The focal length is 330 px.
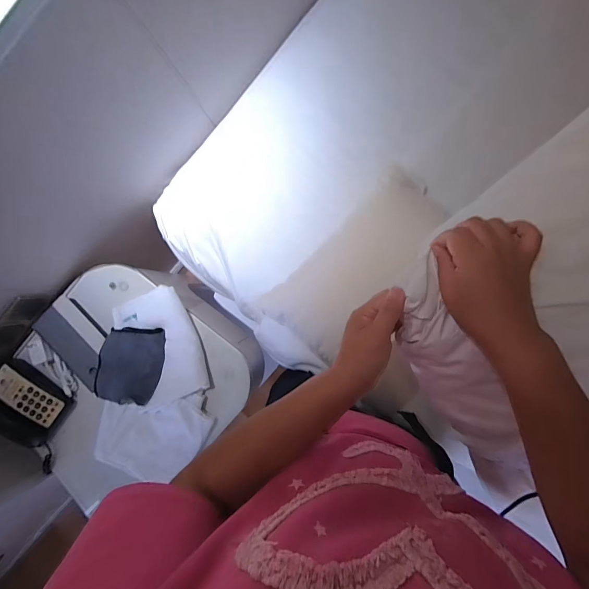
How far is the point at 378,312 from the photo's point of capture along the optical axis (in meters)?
0.369

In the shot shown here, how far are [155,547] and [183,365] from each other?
55.5 cm

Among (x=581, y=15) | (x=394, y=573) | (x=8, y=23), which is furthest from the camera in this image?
(x=581, y=15)

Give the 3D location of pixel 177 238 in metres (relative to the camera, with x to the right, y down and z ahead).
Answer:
(-0.297, -0.141, 0.850)

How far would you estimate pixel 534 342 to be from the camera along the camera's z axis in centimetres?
30.4

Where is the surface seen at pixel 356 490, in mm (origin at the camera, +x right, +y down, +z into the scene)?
(57, 181, 310)

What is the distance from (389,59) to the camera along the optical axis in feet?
2.523

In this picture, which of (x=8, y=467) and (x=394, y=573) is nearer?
(x=394, y=573)

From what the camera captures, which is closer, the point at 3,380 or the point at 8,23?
the point at 8,23

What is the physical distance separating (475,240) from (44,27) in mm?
597

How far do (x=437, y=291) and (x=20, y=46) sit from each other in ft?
1.986

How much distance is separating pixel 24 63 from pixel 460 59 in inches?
32.17

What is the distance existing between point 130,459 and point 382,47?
1.134 meters

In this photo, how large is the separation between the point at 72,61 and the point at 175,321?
50.6cm

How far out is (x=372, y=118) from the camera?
0.792m

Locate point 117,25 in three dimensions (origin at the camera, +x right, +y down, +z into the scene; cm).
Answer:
(-27.2, -41.4, 51.5)

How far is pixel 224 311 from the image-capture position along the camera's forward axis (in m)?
1.300

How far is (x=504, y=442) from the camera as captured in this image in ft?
1.396

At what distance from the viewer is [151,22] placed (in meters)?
0.546

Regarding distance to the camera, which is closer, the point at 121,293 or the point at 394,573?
the point at 394,573

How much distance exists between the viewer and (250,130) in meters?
0.816

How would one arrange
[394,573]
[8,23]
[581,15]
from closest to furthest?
[394,573] < [8,23] < [581,15]

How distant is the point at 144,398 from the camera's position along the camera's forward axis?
76.2cm
